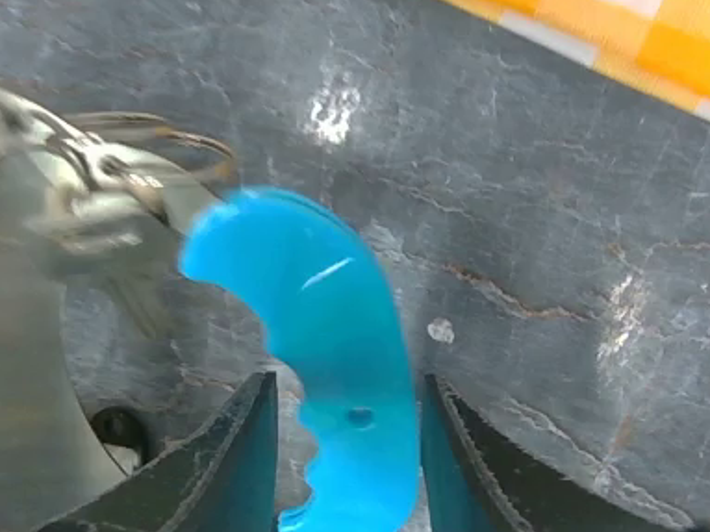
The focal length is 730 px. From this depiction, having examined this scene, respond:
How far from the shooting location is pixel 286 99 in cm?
19.8

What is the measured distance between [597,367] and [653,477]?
3.2 cm

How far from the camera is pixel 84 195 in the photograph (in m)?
0.147

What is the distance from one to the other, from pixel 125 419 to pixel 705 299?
0.548 ft

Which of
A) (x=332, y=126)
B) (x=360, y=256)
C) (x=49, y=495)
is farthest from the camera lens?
(x=332, y=126)

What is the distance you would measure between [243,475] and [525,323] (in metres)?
0.105

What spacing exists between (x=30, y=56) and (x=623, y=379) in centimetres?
19.2

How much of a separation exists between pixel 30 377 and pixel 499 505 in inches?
4.75

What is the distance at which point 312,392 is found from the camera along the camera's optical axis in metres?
0.149

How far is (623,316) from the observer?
18.1cm

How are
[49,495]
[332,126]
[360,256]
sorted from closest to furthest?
[360,256] < [49,495] < [332,126]

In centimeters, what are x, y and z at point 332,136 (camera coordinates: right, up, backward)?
(-0.6, 3.5, -19.6)

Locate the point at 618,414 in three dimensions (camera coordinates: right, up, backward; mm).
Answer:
(67, -38, -184)

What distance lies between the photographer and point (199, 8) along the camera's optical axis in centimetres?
20.2

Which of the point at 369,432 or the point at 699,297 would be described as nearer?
the point at 369,432

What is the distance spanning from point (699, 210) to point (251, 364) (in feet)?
0.412

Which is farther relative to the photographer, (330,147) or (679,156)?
(330,147)

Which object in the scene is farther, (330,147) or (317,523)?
(330,147)

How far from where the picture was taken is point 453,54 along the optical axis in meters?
0.185

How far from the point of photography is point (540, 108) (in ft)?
0.593

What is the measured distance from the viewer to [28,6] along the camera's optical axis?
0.709 ft

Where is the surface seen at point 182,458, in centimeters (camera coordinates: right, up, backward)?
(-2.4, -2.7, -10.0)

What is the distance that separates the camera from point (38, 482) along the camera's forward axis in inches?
6.67
